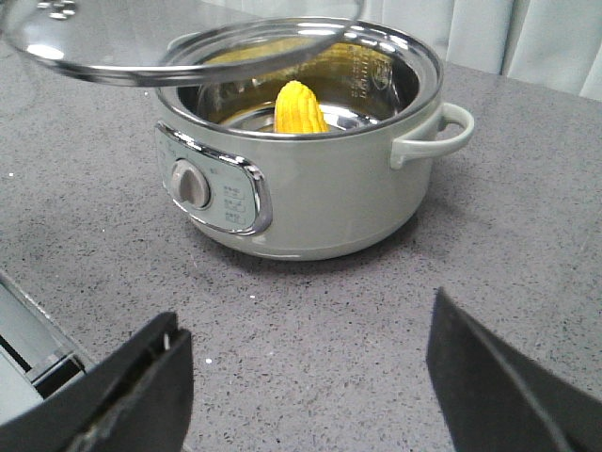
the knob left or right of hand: Left
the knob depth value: 0.351 meters
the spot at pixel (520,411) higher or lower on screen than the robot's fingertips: Lower
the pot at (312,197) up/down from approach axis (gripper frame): 0.035 meters down
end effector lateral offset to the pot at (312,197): 0.006 meters to the right
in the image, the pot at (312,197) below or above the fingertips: Above
